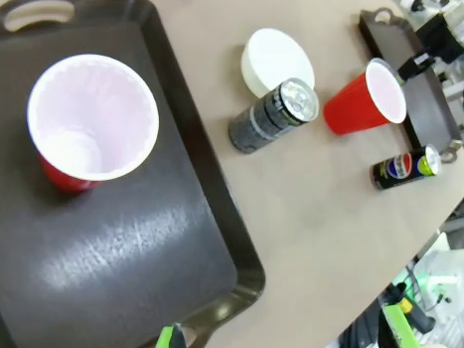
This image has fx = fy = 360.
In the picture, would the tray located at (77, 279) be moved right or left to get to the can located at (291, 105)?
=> Right.
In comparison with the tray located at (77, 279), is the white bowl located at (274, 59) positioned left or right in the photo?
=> Right.
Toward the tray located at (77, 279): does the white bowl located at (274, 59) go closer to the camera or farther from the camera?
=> Closer.
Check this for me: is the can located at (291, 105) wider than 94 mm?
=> No.
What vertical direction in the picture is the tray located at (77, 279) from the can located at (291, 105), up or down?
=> Down.
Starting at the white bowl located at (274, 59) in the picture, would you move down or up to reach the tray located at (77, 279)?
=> Down.
